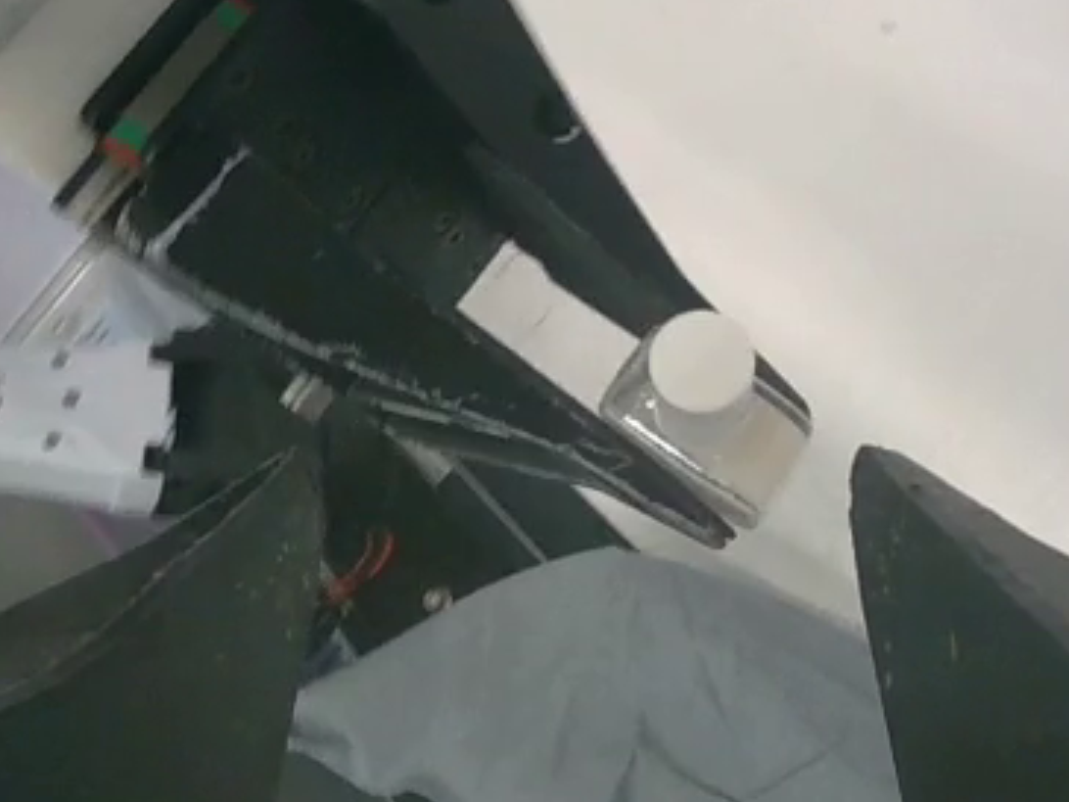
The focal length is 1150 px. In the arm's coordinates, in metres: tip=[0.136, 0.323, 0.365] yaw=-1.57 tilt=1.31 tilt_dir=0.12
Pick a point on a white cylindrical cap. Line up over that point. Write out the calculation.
White cylindrical cap: at (700, 356)
Spot straight below the gripper: (976, 708)
Error right in the picture ≈ -0.001 m
Error up in the picture ≈ 0.035 m
Picture right, in the arm's axes = (cos(yaw), sin(yaw)) = (cos(-1.57), sin(-1.57)) = (0.001, -1.000)
Picture up, in the arm's axes = (-sin(yaw), cos(yaw)) = (1.000, 0.001)
Move = error right * picture right + error up * picture up = -0.001 * (0.001, -1.000) + 0.035 * (1.000, 0.001) = (0.035, 0.001) m
Target = tip + move = (0.136, 0.323) + (0.035, 0.001) = (0.171, 0.324) m
Distance to move = sqrt(0.035^2 + 0.001^2) = 0.035 m
Lined up to begin with (within 0.02 m)? 0.035 >= 0.02, so no
